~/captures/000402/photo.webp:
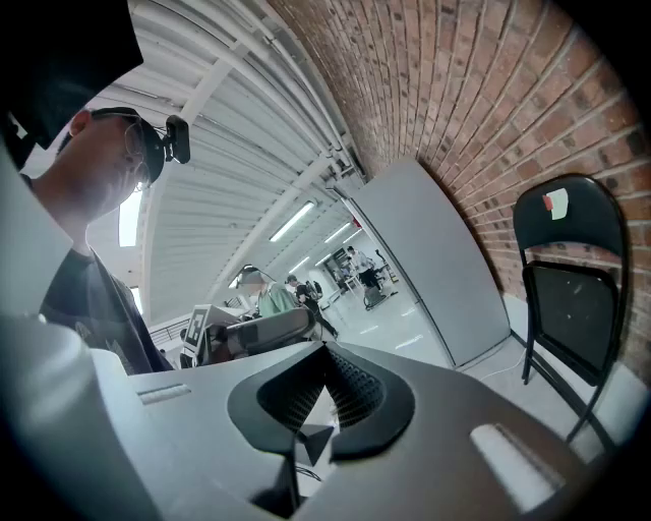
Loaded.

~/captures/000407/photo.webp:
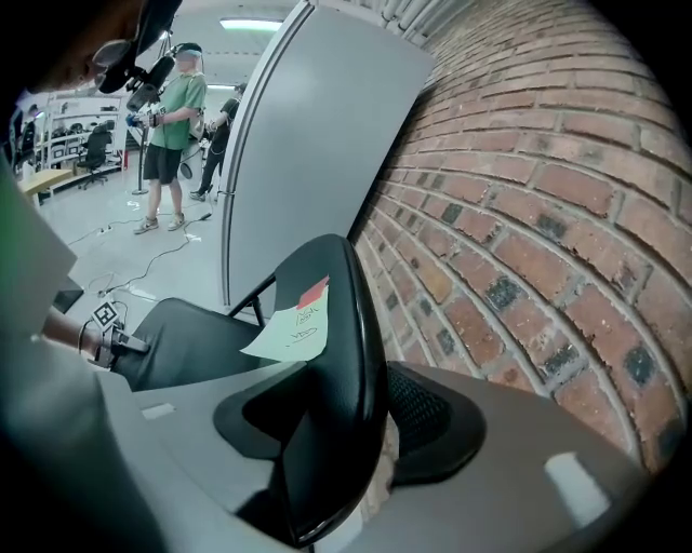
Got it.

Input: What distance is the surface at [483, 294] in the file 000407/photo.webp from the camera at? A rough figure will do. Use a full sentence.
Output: Relative to the camera, the surface at [483, 294] in the file 000407/photo.webp sits at a depth of 0.2 m.
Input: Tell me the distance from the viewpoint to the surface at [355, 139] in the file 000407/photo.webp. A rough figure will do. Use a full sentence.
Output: The z-distance from the camera to the surface at [355, 139] in the file 000407/photo.webp is 0.5 m.
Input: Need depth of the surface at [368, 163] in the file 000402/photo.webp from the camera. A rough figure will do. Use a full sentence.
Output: From the look of it, the surface at [368, 163] in the file 000402/photo.webp is 2.1 m from the camera.
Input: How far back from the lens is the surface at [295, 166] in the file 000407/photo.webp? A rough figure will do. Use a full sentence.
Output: From the lens, the surface at [295, 166] in the file 000407/photo.webp is about 0.5 m away.
